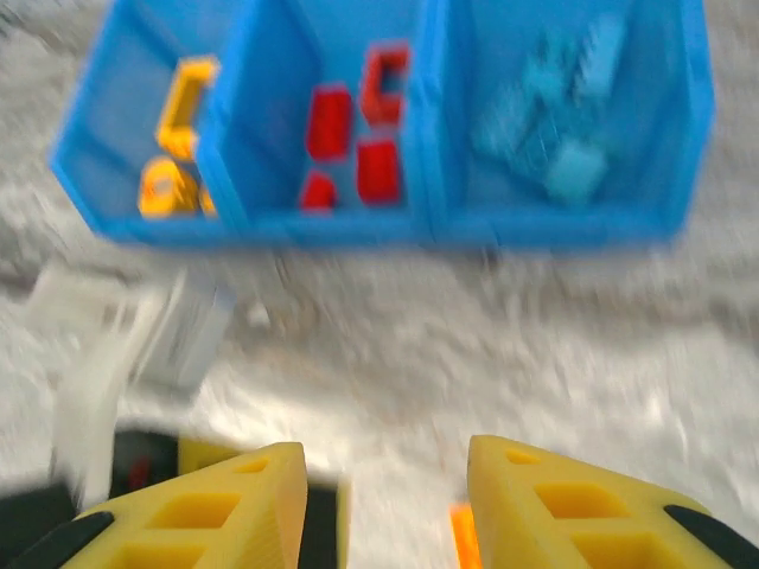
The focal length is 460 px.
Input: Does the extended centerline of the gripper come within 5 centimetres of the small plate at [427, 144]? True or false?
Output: I don't see any small plate in this image.
